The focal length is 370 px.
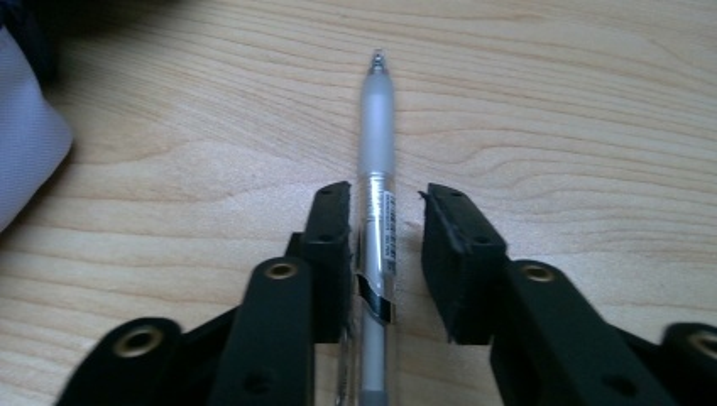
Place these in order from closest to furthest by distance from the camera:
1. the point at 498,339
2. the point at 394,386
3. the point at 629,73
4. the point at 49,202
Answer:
the point at 498,339 → the point at 394,386 → the point at 49,202 → the point at 629,73

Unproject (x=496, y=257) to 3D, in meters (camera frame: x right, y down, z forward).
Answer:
(0.026, 0.010, 0.070)

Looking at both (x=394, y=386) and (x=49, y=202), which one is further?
(x=49, y=202)

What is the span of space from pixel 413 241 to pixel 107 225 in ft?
0.31

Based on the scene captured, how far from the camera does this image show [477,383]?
0.315 ft

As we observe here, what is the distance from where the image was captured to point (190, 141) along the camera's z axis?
4.99 inches

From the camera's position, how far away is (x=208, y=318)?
103mm

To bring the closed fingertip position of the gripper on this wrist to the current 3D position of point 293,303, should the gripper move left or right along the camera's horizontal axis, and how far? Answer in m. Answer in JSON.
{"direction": "left", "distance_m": 0.019}

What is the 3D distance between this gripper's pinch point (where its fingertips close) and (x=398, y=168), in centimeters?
2.1

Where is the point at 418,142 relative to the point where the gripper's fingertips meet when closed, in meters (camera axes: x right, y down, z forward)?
(0.012, -0.027, 0.015)

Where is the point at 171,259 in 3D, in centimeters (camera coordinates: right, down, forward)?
(-5.6, 1.7, 11.0)

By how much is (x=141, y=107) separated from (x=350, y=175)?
8.1 cm

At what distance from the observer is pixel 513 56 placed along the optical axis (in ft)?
0.47

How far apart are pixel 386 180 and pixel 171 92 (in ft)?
0.30

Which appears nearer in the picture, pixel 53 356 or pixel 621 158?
pixel 53 356

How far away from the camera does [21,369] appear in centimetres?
9.8

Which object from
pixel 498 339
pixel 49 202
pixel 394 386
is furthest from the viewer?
pixel 49 202

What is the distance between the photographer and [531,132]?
0.423 ft

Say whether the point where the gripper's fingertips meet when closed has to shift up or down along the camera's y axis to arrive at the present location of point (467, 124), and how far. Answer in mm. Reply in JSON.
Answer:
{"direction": "up", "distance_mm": 34}

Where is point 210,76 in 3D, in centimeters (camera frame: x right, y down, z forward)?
(-5.6, -4.8, 13.9)

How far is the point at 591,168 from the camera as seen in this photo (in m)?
0.12

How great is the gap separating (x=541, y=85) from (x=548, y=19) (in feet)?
0.12

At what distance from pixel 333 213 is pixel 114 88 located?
0.11 m

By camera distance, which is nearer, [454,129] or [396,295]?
[396,295]

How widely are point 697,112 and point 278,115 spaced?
0.499 feet

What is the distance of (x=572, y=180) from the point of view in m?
0.12

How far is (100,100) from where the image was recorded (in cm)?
13.4
